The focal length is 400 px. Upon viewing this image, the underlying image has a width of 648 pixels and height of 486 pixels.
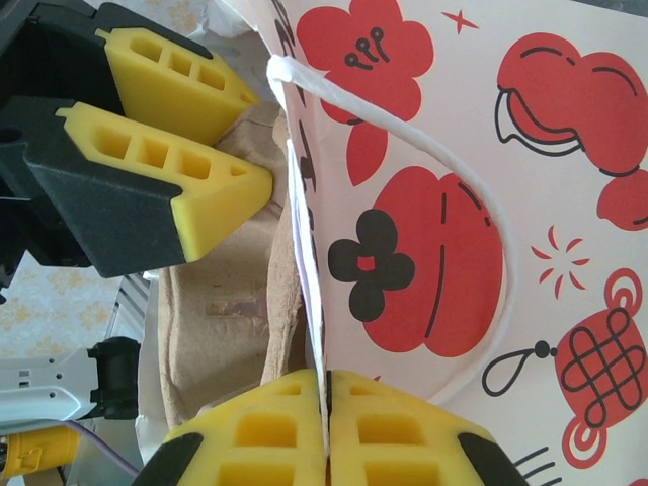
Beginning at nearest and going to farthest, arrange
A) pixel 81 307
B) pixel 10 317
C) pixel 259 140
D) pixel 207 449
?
pixel 207 449, pixel 259 140, pixel 10 317, pixel 81 307

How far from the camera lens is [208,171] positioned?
0.416 feet

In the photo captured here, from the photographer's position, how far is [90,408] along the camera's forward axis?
423mm

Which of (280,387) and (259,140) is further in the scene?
(259,140)

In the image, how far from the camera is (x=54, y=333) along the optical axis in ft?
2.314

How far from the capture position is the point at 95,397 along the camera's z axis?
0.425 m

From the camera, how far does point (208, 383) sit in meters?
0.157

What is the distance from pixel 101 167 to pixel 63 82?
2.29 inches

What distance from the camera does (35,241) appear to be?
5.13 inches

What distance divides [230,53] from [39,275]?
2.243 feet

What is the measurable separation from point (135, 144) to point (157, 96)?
37mm

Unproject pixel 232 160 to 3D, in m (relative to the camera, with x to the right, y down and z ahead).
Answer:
(-0.031, -0.026, 0.129)

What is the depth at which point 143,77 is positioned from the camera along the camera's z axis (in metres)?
0.135

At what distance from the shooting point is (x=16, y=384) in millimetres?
384

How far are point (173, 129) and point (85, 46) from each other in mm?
37

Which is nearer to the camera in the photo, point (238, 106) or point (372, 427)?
point (372, 427)

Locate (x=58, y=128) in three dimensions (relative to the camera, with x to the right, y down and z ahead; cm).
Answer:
(-7.2, -3.0, 10.5)
